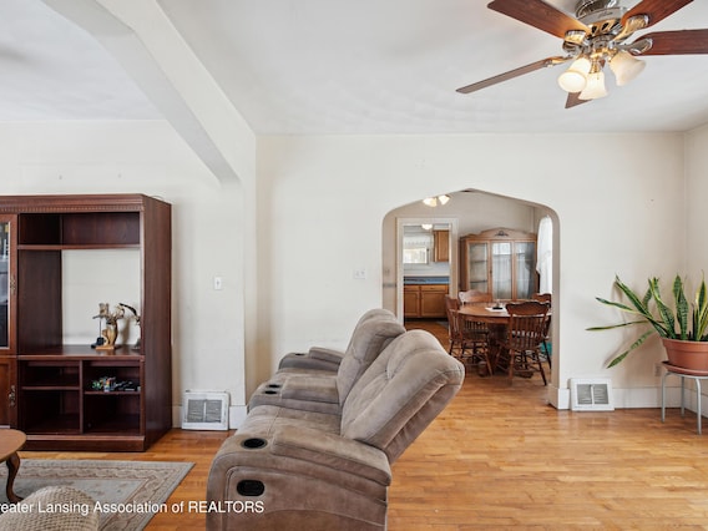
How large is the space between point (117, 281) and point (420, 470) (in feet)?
9.35

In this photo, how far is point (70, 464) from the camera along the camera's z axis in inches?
107

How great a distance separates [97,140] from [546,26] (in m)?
3.44

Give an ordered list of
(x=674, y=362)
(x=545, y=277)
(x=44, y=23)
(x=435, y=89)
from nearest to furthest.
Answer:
1. (x=44, y=23)
2. (x=435, y=89)
3. (x=674, y=362)
4. (x=545, y=277)

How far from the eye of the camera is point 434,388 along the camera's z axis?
1.68 m

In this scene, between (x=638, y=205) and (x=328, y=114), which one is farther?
(x=638, y=205)

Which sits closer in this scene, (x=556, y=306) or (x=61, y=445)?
(x=61, y=445)

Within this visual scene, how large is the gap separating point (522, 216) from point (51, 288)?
7.43 metres

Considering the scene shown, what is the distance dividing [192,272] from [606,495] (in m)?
3.34

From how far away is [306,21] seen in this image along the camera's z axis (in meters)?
2.03

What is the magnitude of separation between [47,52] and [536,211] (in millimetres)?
7531

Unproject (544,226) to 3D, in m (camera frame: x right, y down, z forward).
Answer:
(3.26, -0.67, 6.99)

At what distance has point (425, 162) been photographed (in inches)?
151

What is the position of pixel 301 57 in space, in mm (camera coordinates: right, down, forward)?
(-316, -1233, 2384)

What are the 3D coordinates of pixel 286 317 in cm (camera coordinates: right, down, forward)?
(-64, 49, 379)

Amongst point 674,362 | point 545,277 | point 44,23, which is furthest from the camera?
point 545,277

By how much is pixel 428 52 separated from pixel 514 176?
1.90m

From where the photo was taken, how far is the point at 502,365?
16.9ft

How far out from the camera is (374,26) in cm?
208

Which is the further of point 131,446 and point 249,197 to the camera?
point 249,197

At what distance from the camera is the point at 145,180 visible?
3430 mm

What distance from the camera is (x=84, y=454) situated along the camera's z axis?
9.45ft

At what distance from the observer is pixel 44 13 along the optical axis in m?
1.89
